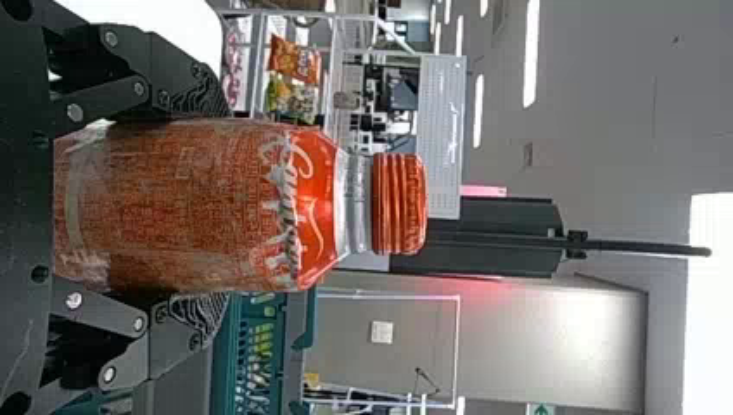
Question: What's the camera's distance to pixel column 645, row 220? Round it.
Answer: 228 cm

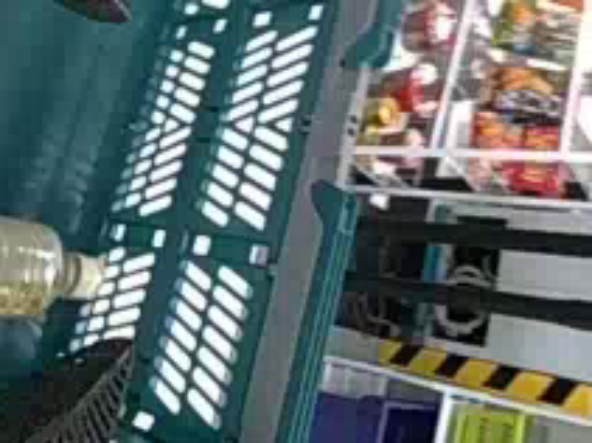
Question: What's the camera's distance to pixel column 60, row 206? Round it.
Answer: 49 cm

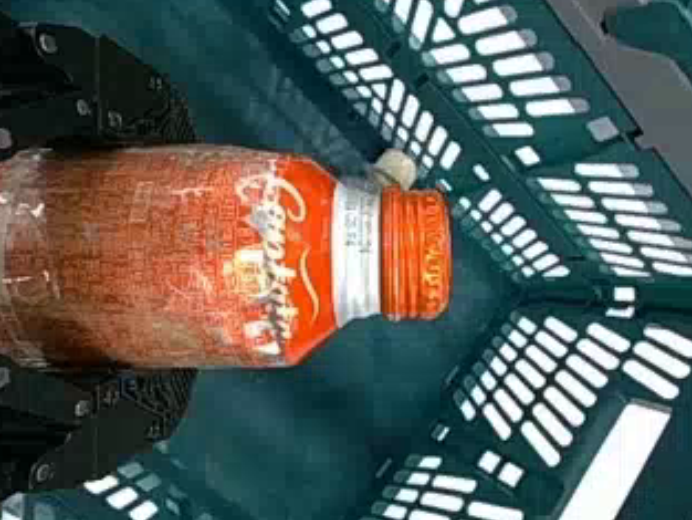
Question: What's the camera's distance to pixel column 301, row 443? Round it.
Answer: 36 cm

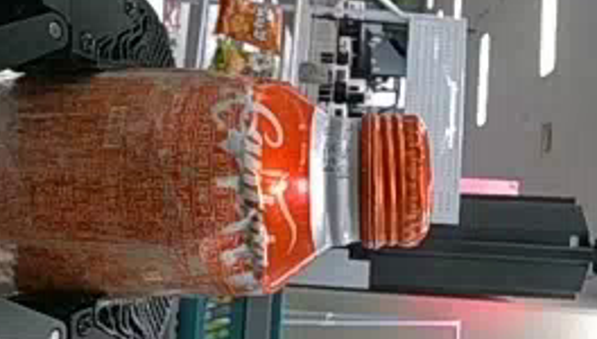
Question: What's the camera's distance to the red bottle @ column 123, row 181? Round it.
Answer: 13 cm

